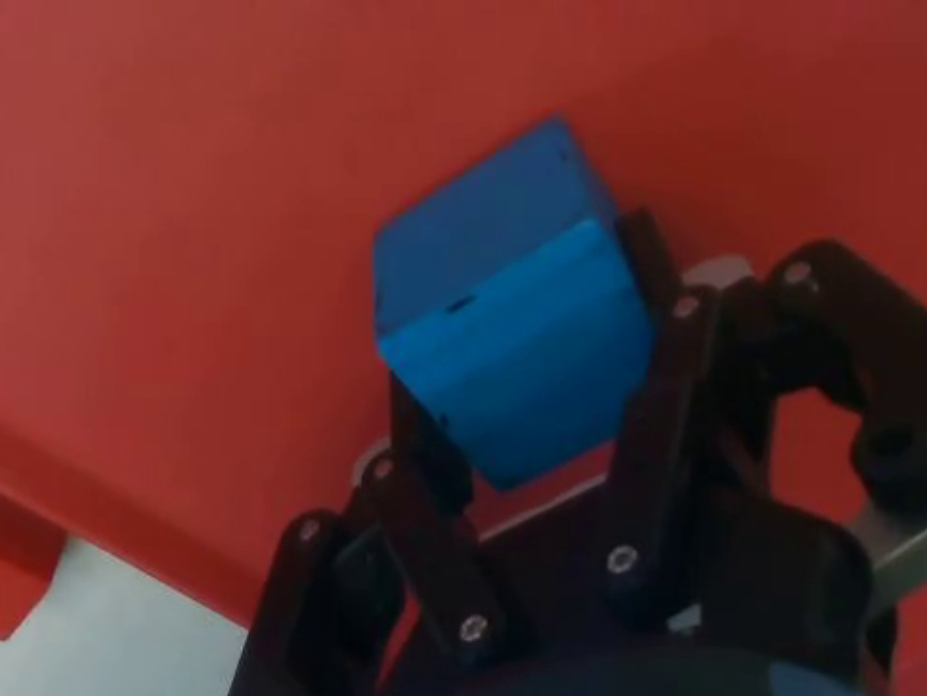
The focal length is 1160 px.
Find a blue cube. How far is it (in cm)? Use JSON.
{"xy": [515, 329], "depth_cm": 22.0}
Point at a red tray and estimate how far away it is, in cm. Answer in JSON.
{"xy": [69, 228], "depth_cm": 27.3}
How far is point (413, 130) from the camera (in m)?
0.257
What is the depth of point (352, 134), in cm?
25.7
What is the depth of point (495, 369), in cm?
22.6
